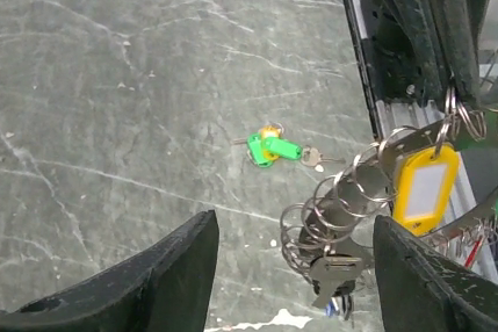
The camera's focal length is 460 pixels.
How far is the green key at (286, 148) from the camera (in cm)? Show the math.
Physical size ≈ 5.0 cm
Endpoints: (263, 141), (302, 154)
Size in pixels = √((302 - 263)² + (154 - 141)²) = 41 px
Depth = focal length · physical size / size in pixels = 460 · 5.0 / 41 = 56.1 cm
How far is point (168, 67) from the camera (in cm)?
61.8
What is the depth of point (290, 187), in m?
0.528
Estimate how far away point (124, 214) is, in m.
0.508
